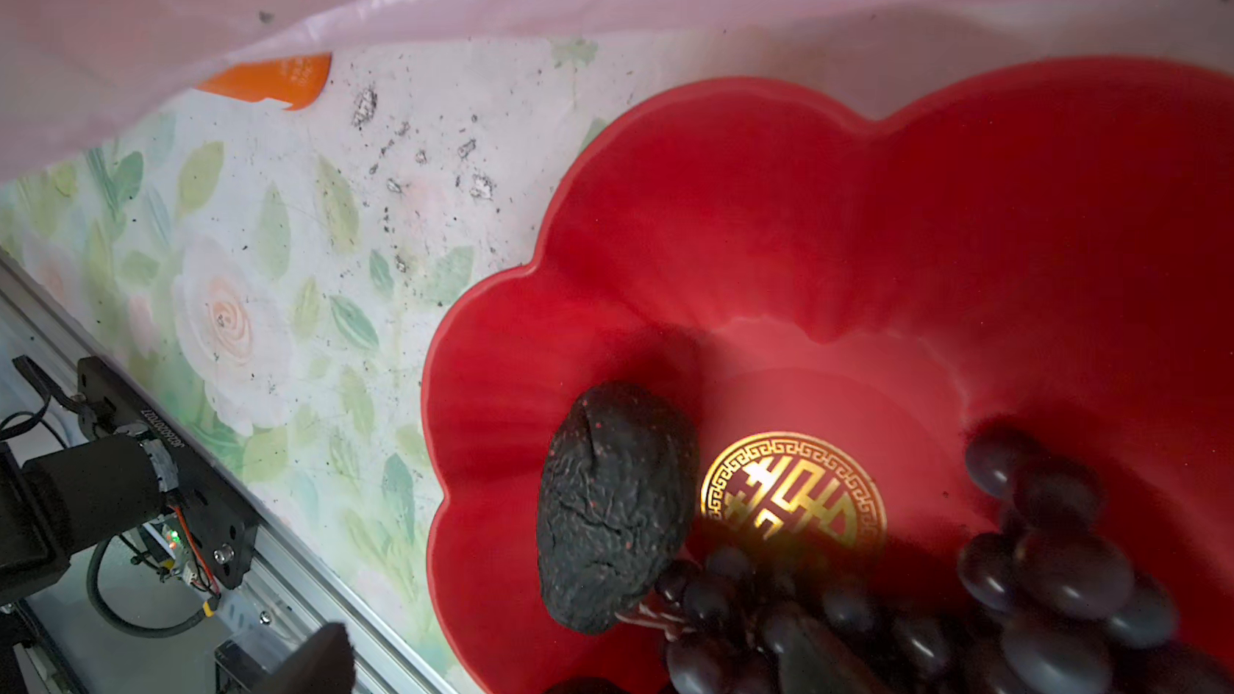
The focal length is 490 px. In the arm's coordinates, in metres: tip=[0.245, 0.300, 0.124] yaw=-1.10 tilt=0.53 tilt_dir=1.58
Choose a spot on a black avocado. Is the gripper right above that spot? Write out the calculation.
Black avocado: at (618, 490)
Where the gripper would land: (654, 505)
Gap right in the image ~ -0.011 m
Gap up in the image ~ 0.003 m
Image right, in the arm's axes = (cos(yaw), sin(yaw)) = (cos(-1.10), sin(-1.10)) = (0.454, -0.891)
Image up, in the arm's axes = (-sin(yaw), cos(yaw)) = (0.891, 0.454)
Move = gap right * image right + gap up * image up = -0.011 * (0.454, -0.891) + 0.003 * (0.891, 0.454) = (-0.002, 0.011) m
Target = tip + move = (0.245, 0.300) + (-0.002, 0.011) = (0.243, 0.311) m
Length of the move = sqrt((-0.002)**2 + 0.011**2) = 0.011 m
Lined up (within 0.02 m)? 0.011 < 0.02, so yes
